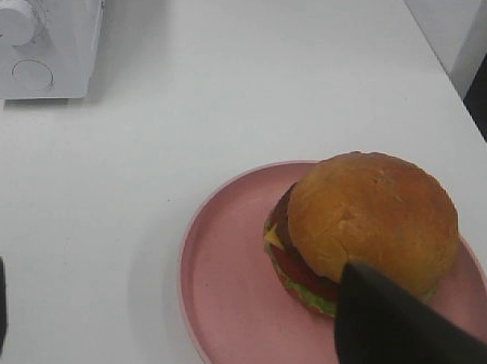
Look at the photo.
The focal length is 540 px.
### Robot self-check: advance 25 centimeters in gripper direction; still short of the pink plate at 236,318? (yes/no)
No

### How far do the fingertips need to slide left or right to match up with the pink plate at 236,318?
4.4 centimeters right

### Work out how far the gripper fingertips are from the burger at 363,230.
22.5 centimeters

